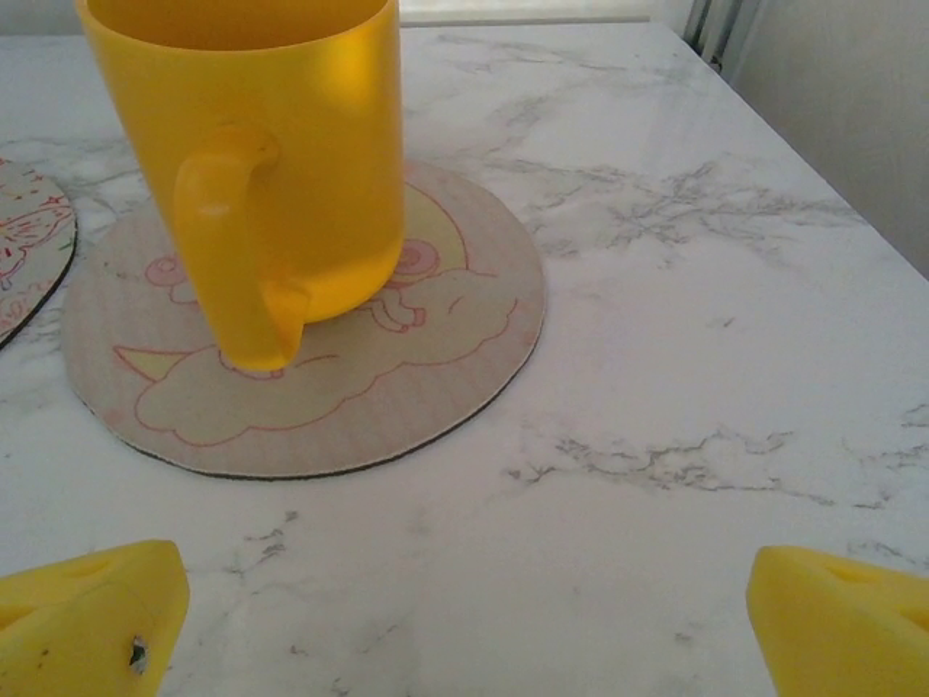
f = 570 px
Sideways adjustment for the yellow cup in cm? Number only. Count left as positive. 4.9
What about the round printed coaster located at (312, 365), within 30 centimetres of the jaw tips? yep
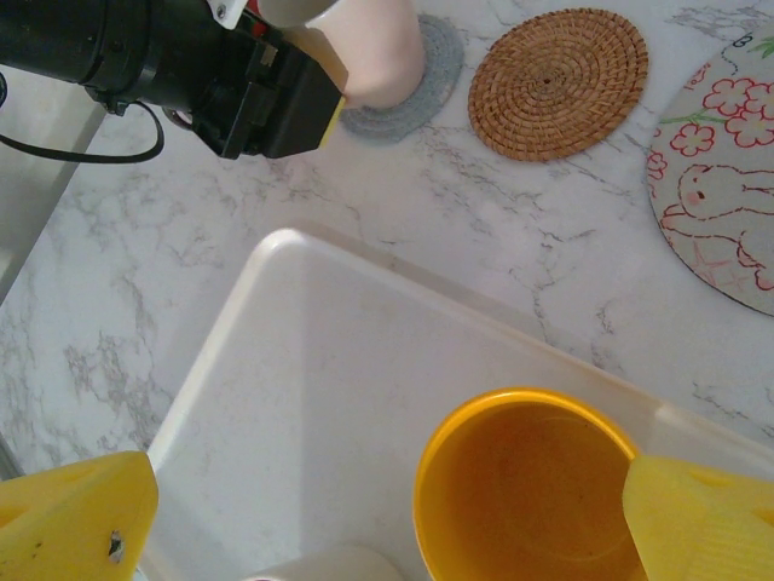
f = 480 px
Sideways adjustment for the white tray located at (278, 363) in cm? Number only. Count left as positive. 8.0
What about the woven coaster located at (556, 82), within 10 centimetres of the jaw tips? nope
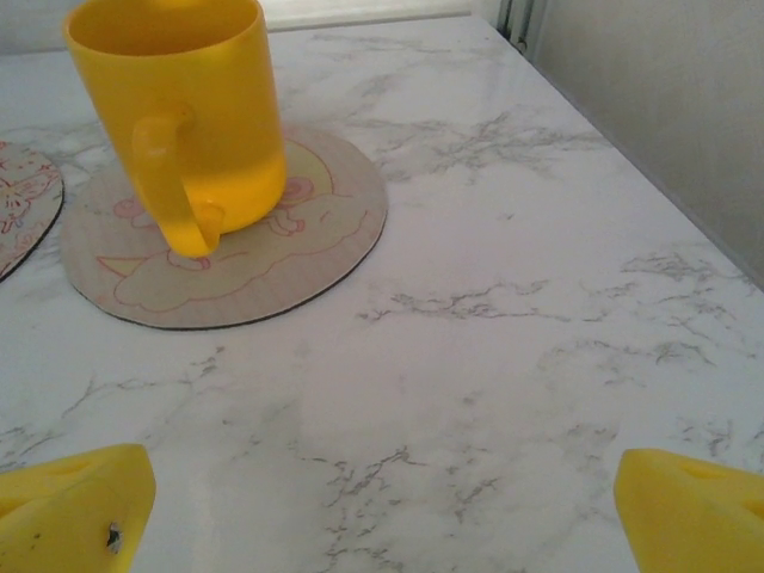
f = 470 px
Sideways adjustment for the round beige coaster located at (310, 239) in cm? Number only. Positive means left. 4.0
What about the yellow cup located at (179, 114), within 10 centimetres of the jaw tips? nope
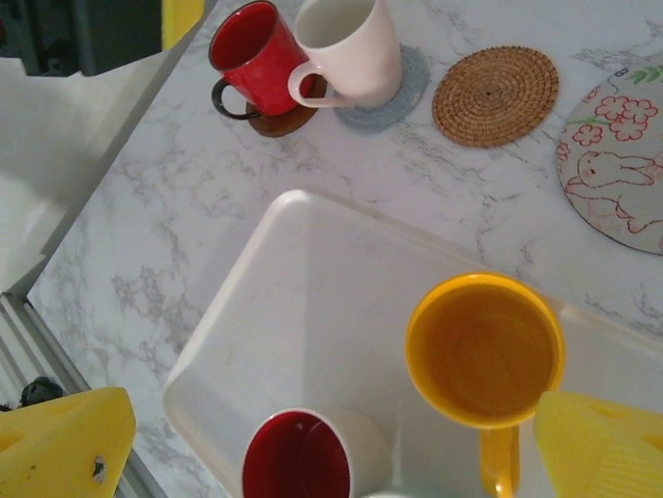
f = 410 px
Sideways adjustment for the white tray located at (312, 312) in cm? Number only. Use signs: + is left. 2.1
